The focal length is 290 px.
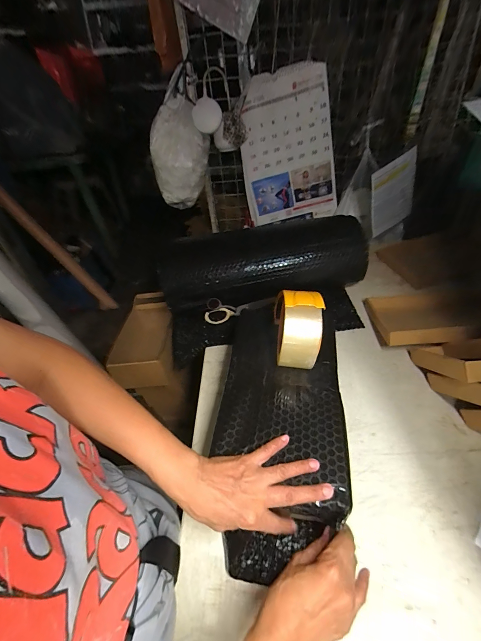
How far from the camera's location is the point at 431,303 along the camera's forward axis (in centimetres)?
68.0

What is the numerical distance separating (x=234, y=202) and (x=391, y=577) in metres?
1.165

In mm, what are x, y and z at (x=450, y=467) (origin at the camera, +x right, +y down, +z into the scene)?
(331, 232, 452)

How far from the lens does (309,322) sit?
0.397m

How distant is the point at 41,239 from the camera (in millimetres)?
1420

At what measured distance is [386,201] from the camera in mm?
850

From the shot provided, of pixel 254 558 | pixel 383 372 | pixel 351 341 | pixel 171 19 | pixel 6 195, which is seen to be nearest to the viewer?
pixel 254 558

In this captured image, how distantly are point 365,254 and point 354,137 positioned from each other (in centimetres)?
52.8

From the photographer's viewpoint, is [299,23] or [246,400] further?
[299,23]

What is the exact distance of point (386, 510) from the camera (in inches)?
16.42

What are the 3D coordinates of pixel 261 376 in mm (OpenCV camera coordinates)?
(34, 89, 456)

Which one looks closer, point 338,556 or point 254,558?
point 338,556

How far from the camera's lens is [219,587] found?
37.2 cm

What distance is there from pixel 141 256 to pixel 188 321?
5.290ft

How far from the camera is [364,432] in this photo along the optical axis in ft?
1.655

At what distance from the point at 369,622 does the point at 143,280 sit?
1.970 metres

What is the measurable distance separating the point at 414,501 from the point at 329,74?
110.1cm

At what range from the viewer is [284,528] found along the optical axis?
0.335 metres

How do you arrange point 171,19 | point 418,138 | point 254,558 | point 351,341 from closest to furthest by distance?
point 254,558 → point 351,341 → point 418,138 → point 171,19

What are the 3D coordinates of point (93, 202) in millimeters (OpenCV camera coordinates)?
(-1055, -843, 2051)

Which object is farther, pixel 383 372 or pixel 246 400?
pixel 383 372

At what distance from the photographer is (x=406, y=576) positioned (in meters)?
0.362

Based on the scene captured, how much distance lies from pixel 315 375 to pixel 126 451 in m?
0.283
